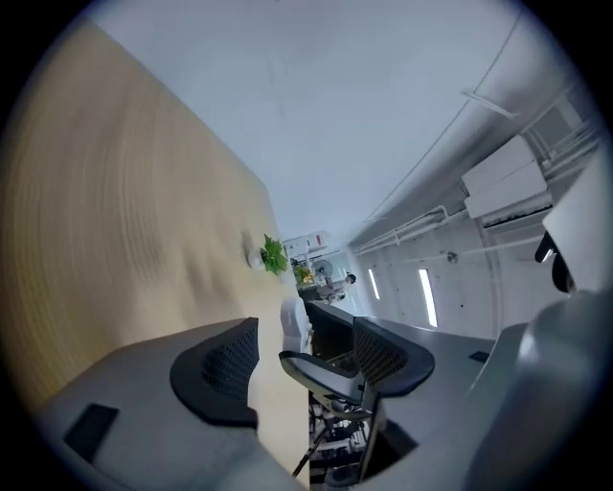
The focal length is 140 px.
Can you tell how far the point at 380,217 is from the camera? About 315 centimetres
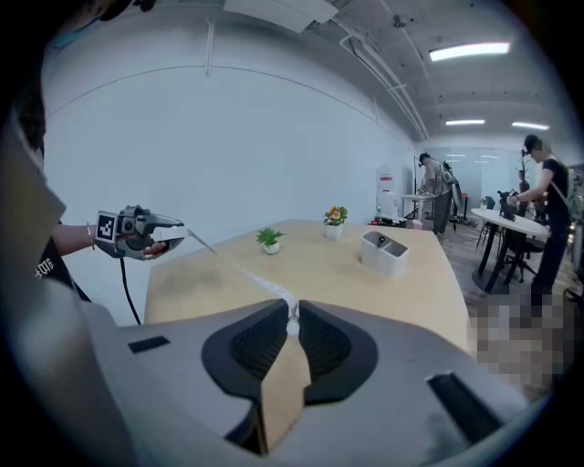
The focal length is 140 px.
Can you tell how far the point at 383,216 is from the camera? About 182 centimetres
